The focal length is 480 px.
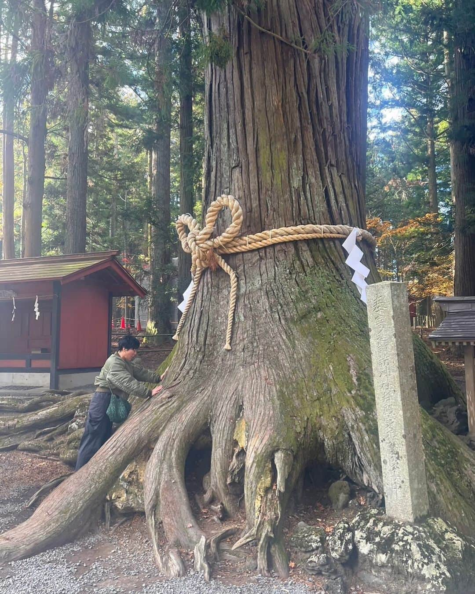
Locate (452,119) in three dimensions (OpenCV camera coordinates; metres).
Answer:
(5.13, -4.24, 11.37)

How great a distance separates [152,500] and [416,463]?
176cm

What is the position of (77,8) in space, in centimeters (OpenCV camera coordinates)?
(-160, -289, 478)

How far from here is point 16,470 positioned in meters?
4.81

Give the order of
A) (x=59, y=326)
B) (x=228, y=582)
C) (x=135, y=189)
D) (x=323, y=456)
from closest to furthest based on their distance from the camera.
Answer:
(x=228, y=582)
(x=323, y=456)
(x=59, y=326)
(x=135, y=189)

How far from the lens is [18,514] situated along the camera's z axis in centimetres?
388

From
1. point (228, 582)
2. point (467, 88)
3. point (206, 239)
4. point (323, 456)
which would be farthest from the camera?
point (467, 88)

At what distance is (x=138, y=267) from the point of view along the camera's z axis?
18141 mm

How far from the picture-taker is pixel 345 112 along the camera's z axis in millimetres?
4895

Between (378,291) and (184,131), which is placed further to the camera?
(184,131)

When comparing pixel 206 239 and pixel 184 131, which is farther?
pixel 184 131

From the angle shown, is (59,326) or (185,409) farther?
(59,326)

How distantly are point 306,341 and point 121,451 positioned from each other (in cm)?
166

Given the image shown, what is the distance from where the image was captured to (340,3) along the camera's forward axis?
4.56 metres

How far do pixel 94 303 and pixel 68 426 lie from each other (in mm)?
5324

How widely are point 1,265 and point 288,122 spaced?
8.48 metres

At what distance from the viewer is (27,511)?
3.93m

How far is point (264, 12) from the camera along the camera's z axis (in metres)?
4.62

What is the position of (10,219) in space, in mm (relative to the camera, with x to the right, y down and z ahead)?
(-8740, -2992, 18406)

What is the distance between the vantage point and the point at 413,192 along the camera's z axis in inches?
899

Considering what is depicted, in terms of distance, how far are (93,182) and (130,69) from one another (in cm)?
661

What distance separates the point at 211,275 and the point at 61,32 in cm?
1046

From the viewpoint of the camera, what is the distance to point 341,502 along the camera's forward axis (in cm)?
321
